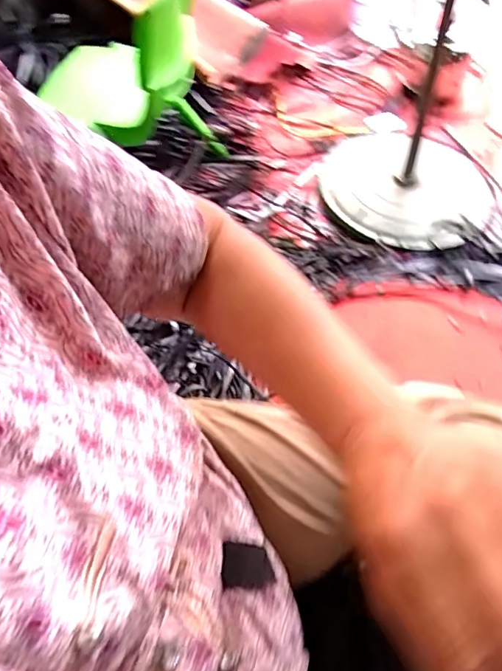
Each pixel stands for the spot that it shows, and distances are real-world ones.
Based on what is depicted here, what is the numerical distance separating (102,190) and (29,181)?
51mm

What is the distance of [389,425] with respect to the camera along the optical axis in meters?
0.254

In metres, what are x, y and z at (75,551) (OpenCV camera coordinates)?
(-0.068, 0.084, 0.203)

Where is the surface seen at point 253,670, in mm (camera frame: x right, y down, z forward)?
(2, 199, 308)

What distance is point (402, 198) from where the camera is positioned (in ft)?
4.035

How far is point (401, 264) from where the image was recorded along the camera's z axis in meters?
1.154

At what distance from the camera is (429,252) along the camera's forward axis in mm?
1168

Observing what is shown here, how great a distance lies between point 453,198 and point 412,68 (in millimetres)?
672

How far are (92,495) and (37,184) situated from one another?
13.8 cm

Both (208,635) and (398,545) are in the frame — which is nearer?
(398,545)

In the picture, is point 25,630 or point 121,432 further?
point 121,432

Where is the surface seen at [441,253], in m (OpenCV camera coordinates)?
(0.463, -0.199, 1.166)

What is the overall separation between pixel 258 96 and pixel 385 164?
1.675ft

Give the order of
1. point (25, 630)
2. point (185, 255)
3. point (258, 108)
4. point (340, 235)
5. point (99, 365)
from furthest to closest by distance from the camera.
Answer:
point (258, 108)
point (340, 235)
point (185, 255)
point (99, 365)
point (25, 630)

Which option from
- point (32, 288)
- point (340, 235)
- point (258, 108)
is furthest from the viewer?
point (258, 108)

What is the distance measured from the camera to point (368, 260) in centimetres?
116.2

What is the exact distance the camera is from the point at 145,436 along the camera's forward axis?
10.39 inches

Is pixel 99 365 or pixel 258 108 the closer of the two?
pixel 99 365

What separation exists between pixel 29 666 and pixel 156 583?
0.063 meters

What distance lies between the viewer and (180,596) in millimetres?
260

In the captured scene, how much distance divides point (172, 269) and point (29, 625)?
209mm

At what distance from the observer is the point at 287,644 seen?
34.8 cm

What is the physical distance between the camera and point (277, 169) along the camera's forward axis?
1367 millimetres
